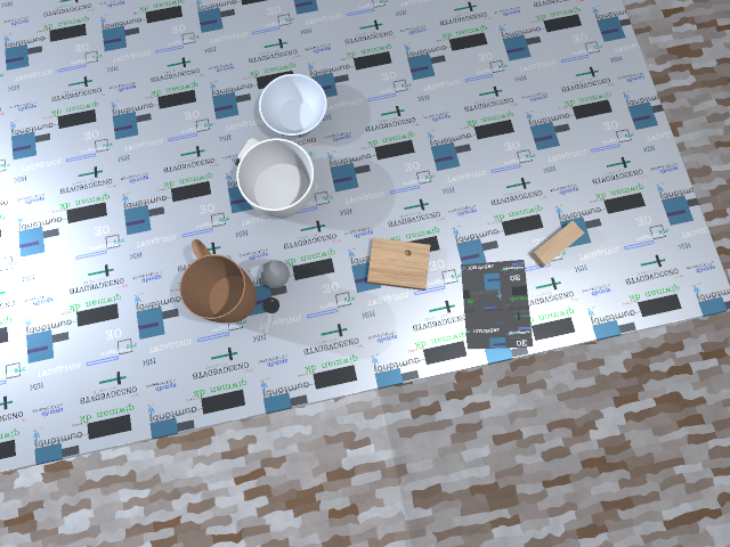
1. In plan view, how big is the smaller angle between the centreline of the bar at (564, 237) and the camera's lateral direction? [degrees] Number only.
39
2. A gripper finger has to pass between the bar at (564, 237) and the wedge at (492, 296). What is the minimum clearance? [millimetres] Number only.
19
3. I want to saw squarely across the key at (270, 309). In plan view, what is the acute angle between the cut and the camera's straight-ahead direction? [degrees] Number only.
82
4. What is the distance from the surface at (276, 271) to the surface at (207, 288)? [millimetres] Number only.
107
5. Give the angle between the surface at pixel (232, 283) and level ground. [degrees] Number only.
1
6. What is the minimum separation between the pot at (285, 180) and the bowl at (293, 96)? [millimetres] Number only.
19
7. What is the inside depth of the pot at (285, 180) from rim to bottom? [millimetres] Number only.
56
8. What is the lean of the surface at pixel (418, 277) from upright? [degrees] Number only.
90
